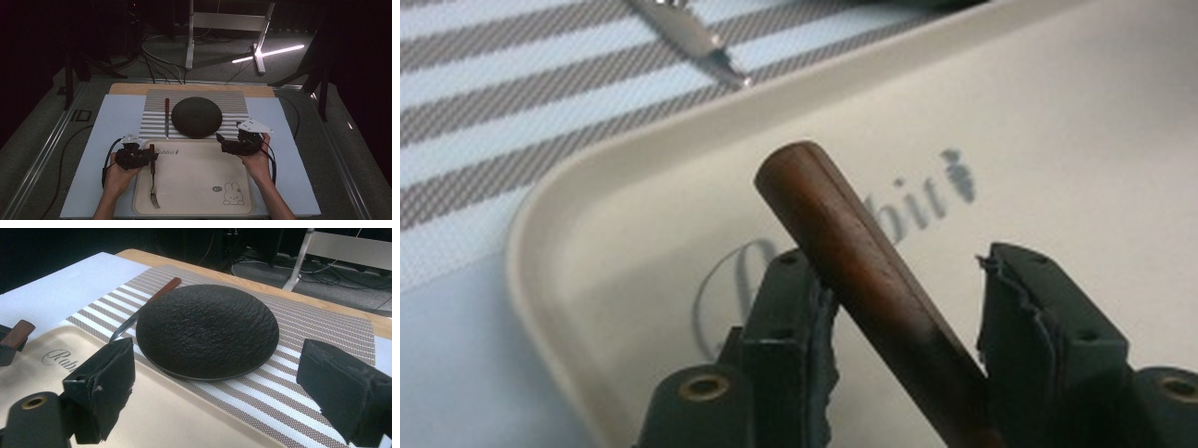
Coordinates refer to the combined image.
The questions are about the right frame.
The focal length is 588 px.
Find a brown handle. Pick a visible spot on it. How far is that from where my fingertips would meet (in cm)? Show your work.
Where the fingertips would meet: pixel (903, 314), depth ≈ 11.4 cm
Brown handle: pixel (884, 290), depth ≈ 9.0 cm
Ahead = object depth - fingertip depth = 9.0 - 11.4 = -2.4 cm
Right of the fingertips ≈ -0.5 cm
Down from the fingertips ≈ -0.5 cm
Distance = √(ahead² + right² + down²) = √((-2.4)² + (-0.5)² + (-0.5)²) = 2.5 cm
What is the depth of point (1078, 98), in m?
0.218
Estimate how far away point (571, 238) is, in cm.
13.8
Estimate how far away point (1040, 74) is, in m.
0.219
